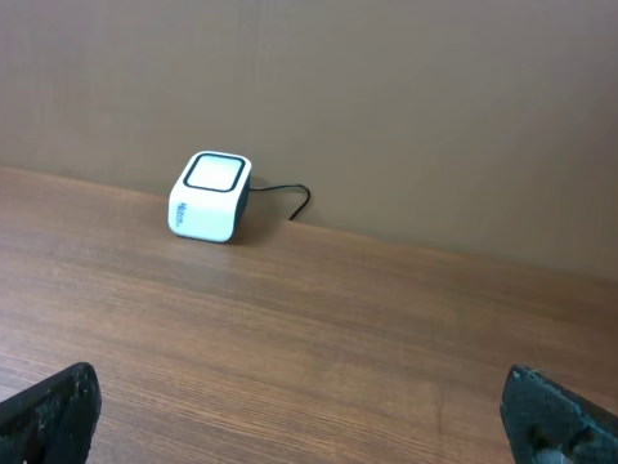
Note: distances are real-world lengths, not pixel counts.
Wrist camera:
**Question:** Distance between the spot at pixel (274, 413) and the spot at pixel (265, 170) please
Roughly is fine. Spell it out.
**Answer:** Four hundred three millimetres.

**Question:** For this image, determine the depth of the spot at pixel (265, 170). Roughly is fine. Spell it out.
**Answer:** Six hundred forty-four millimetres.

**Question:** depth of the spot at pixel (216, 19)
Roughly is fine. Spell it out.
**Answer:** Five hundred sixty-seven millimetres.

**Question:** Which object, the spot at pixel (452, 224) or the spot at pixel (205, 326), has more distance to the camera?
**Answer:** The spot at pixel (452, 224).

**Question:** Length of the straight line joining the spot at pixel (216, 19) and the spot at pixel (263, 195)? Roughly is fine. Spell it out.
**Answer:** Two hundred fifty-seven millimetres.

**Question:** Tell me how far into the scene the spot at pixel (372, 356) sits, measured from the camera. Roughly is fine. Spell it out.
**Answer:** Three hundred ninety-one millimetres.

**Question:** How far away from the viewer does the spot at pixel (263, 195) sit? Roughly is fine. Spell it out.
**Answer:** Six hundred sixty-one millimetres.

